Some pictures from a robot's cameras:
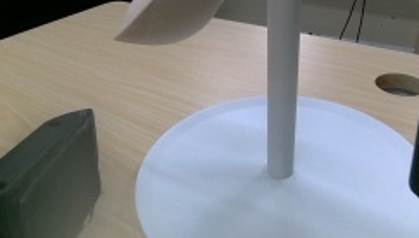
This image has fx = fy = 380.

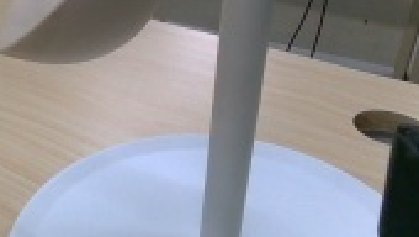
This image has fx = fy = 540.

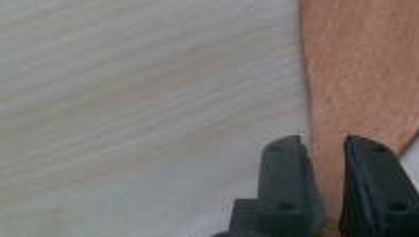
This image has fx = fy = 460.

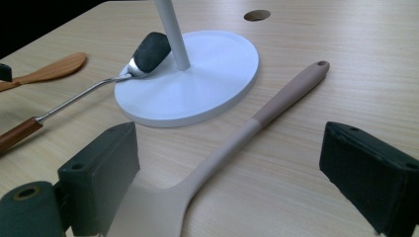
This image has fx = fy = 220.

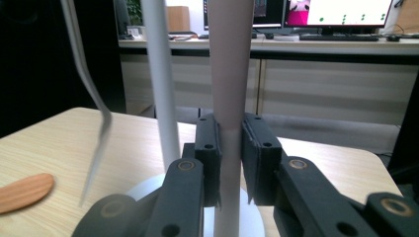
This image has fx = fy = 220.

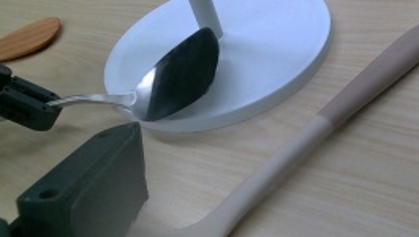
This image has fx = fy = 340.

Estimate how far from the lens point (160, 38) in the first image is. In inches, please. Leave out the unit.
6
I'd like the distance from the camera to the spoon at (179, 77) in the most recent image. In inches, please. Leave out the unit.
9
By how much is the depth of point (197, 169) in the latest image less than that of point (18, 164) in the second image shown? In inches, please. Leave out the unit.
4
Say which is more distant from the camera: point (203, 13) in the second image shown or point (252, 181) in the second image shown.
point (203, 13) in the second image shown
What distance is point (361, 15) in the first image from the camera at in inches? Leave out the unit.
56
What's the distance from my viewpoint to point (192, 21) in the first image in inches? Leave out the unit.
6
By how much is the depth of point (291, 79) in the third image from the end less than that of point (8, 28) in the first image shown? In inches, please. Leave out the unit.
45
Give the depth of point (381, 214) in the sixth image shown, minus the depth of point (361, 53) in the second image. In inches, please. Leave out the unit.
-54
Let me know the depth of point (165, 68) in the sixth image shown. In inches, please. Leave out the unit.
9
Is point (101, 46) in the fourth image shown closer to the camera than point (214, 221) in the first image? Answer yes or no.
No.
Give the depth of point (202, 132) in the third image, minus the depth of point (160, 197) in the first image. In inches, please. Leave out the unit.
-4
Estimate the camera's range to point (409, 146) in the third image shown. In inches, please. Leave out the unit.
5
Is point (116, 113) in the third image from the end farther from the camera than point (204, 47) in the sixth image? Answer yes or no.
Yes.
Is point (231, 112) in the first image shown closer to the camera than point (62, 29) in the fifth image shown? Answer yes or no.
Yes.
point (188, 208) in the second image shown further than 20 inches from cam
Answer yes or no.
No.
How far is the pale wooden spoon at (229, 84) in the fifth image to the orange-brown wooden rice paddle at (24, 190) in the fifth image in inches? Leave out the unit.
17
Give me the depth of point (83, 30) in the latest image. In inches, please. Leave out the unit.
17
